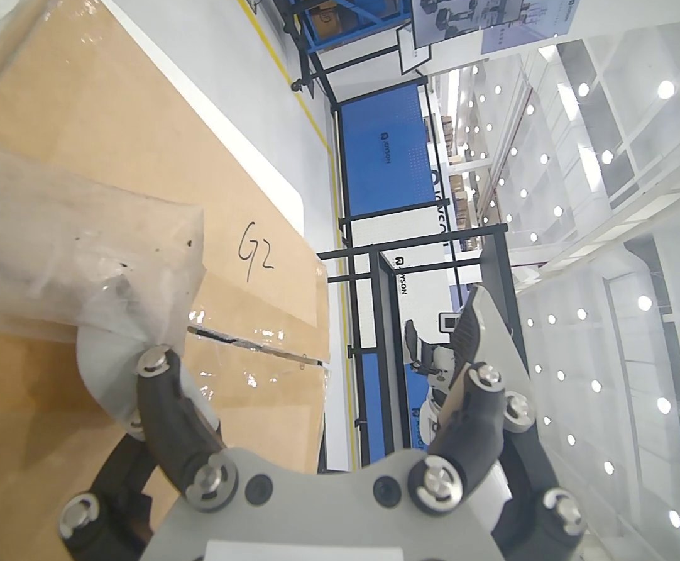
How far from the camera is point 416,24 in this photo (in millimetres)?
2253

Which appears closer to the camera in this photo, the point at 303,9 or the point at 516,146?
the point at 303,9

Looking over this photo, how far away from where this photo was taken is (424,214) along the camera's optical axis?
3142mm

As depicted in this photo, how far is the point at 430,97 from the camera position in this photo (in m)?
3.376

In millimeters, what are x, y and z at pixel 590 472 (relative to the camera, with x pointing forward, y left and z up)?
(4744, -4067, -3097)

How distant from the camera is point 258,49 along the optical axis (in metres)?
1.961

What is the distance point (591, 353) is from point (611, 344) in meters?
0.421

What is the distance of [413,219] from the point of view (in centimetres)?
316.8

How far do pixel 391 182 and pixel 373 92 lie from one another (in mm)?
1215

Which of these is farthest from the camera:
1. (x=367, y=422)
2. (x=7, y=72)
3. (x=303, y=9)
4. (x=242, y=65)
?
(x=367, y=422)

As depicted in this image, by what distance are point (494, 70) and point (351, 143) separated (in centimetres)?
254.9

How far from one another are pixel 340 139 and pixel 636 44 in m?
3.525

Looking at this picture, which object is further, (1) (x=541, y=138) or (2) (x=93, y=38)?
(1) (x=541, y=138)

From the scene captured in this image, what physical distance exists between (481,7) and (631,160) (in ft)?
10.054

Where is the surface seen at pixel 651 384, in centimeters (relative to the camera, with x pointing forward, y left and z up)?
(363.0, -387.9, -129.2)

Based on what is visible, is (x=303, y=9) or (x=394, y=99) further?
(x=394, y=99)

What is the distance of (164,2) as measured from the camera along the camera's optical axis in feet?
3.818

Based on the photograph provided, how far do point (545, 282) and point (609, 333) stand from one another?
55.26 inches

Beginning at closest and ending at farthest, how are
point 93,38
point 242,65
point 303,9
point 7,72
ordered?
point 7,72, point 93,38, point 242,65, point 303,9

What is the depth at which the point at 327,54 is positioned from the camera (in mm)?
3032

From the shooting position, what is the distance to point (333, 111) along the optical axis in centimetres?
363.6

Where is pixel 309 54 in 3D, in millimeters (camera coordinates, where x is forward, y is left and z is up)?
(2820, 292, 2192)

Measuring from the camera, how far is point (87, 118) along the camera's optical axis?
0.345 ft
